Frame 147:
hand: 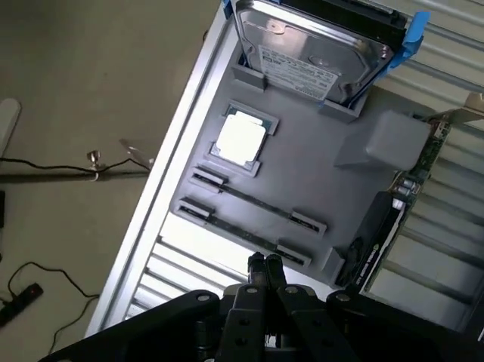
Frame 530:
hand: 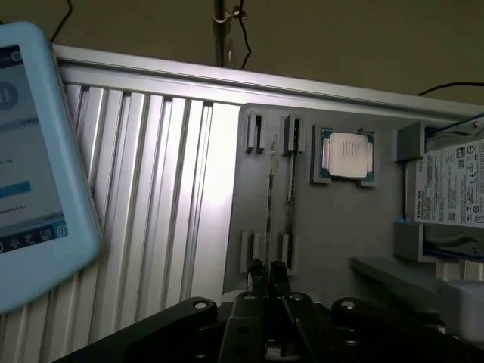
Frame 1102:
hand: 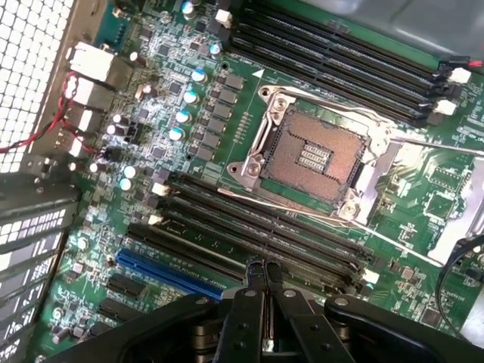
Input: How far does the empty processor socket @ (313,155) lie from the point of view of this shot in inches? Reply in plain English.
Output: 7.9 inches.
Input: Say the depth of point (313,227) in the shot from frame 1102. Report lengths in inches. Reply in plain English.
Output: It's about 8.0 inches away.
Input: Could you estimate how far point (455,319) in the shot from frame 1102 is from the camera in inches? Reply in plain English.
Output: I'd estimate 8.1 inches.
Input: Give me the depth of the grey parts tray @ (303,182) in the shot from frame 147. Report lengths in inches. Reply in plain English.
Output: Around 12.0 inches.
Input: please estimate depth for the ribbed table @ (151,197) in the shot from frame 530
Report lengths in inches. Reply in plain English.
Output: Roughly 11.2 inches from the viewpoint.
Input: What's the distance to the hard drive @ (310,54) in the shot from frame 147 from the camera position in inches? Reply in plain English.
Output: Its depth is about 7.5 inches.
